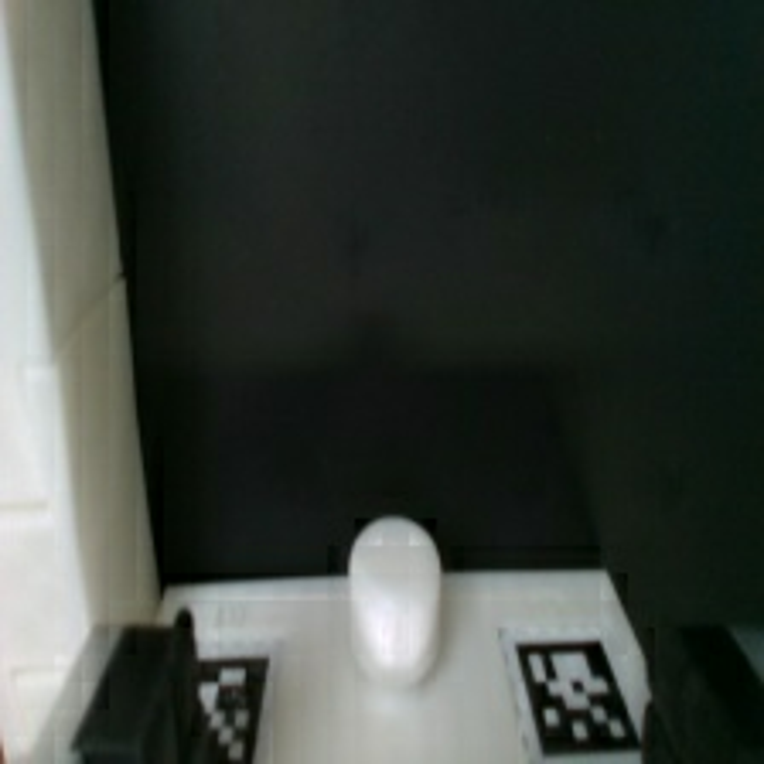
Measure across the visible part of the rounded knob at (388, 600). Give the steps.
Actual span ~ 1.9 cm
Edges: (349, 600), (441, 600)
Span in pixels = 441 - 349 = 92 px
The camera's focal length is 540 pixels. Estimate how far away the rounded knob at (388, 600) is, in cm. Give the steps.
Depth = focal length * actual span / span in pixels = 540 * 1.9 / 92 = 11.2 cm
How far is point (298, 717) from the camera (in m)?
0.11
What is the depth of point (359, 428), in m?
0.13
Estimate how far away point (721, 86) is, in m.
0.12
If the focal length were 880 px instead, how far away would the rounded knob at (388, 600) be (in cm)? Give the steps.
Depth = focal length * actual span / span in pixels = 880 * 1.9 / 92 = 18.2 cm
